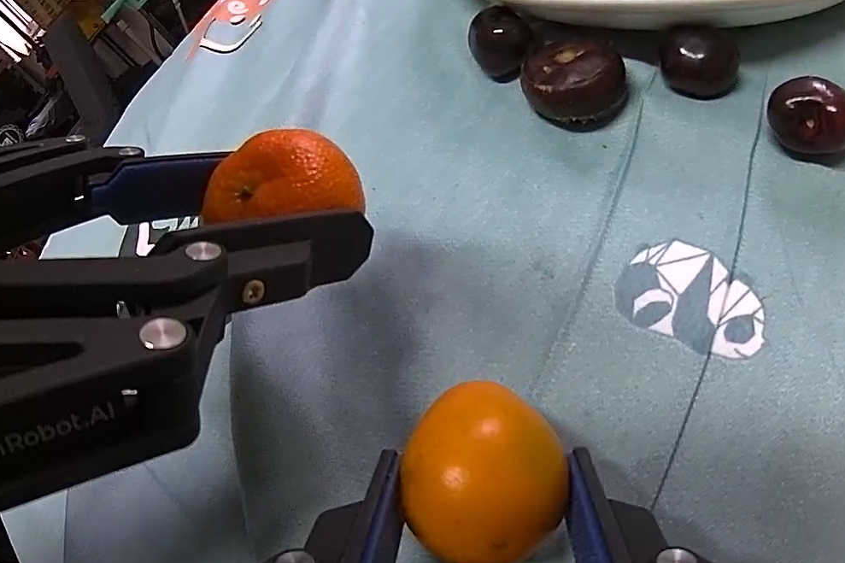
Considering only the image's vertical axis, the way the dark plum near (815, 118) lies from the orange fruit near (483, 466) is up.
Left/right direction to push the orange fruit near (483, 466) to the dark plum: right.
